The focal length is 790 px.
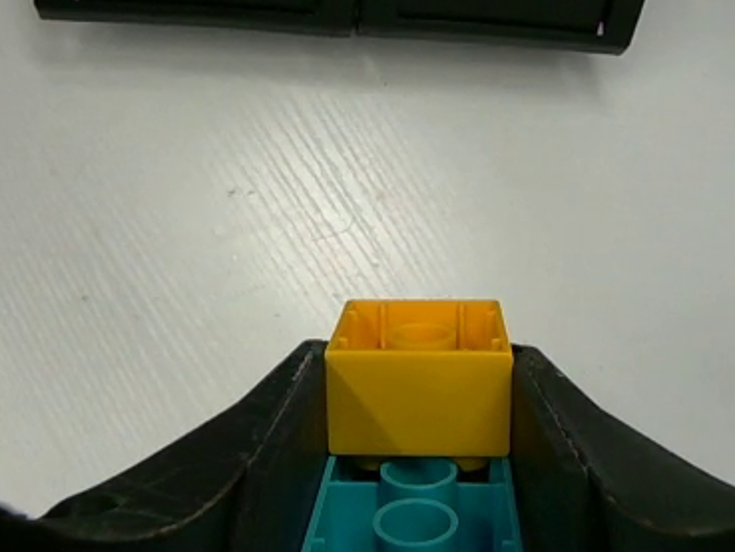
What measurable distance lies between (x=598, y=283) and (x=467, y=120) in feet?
0.300

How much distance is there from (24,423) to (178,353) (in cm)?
5.7

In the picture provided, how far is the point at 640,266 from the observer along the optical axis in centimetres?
34.0

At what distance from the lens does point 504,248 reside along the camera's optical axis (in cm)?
33.1

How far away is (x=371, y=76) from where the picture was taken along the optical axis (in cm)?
34.0

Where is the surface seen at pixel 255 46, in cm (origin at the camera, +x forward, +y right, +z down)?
(33.4, -4.7, -9.8)

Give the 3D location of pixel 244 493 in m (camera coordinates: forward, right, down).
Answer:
(0.082, -0.012, 0.022)

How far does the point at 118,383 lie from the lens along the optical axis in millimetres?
294

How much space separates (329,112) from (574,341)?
14.1cm

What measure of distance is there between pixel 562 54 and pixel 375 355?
0.889 feet

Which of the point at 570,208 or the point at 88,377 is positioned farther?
the point at 570,208

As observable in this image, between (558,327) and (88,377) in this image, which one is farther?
(558,327)

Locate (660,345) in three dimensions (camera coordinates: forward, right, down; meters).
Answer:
(0.332, 0.126, 0.030)

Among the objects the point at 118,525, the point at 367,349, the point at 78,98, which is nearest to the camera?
the point at 118,525

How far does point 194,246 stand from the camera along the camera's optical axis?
311mm

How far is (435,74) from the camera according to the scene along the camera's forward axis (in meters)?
0.345

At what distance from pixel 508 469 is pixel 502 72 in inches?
10.15

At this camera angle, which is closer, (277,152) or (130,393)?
(130,393)

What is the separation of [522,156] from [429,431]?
23.3 centimetres

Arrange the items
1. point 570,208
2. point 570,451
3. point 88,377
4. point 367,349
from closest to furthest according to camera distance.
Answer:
point 570,451 → point 367,349 → point 88,377 → point 570,208

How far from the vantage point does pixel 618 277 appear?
33.6cm

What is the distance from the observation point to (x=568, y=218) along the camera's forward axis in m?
0.339

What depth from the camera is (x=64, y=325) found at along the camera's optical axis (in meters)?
0.296
